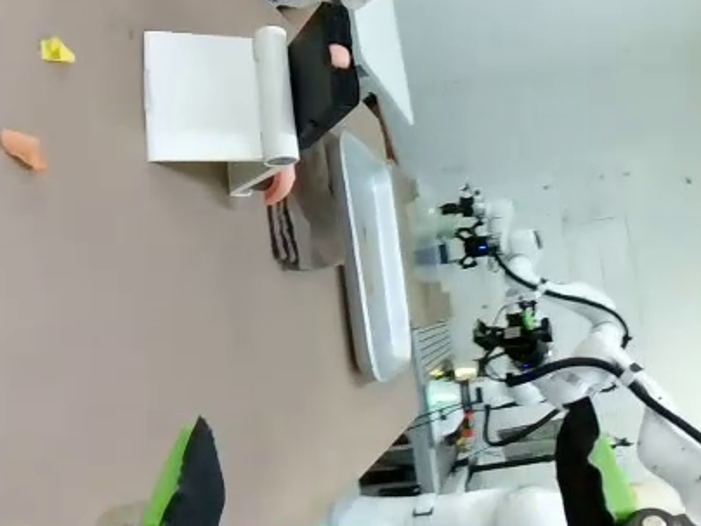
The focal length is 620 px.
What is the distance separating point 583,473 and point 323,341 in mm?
616

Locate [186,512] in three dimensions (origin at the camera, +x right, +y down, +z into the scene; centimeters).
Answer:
(-3.0, 4.7, 10.8)

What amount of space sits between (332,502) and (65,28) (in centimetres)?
54.4

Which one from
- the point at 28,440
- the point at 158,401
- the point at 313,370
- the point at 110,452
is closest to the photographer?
the point at 28,440

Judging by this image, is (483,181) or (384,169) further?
(483,181)

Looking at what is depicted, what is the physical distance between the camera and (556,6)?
332.6 centimetres

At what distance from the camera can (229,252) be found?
52.8 centimetres

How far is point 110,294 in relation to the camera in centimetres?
35.8

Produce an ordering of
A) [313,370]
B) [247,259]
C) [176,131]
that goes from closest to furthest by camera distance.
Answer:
[176,131] < [247,259] < [313,370]

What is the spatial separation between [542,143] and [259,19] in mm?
3595

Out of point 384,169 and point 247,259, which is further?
point 384,169

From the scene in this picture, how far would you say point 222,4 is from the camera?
577mm

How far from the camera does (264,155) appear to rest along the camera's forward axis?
1.478 feet

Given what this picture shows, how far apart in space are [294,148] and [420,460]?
6.183ft

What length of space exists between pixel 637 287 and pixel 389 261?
3.067 metres

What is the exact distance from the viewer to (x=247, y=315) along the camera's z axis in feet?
1.770

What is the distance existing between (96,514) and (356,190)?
2.414ft

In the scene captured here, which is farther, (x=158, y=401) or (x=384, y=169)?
(x=384, y=169)

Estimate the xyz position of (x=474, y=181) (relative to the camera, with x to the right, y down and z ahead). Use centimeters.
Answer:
(82.6, -54.1, 408.8)

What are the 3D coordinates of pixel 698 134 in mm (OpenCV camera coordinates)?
(2241, -816, 3556)

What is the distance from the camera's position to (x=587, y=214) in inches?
149.59

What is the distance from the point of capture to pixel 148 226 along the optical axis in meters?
0.411

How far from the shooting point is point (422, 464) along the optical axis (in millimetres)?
2138
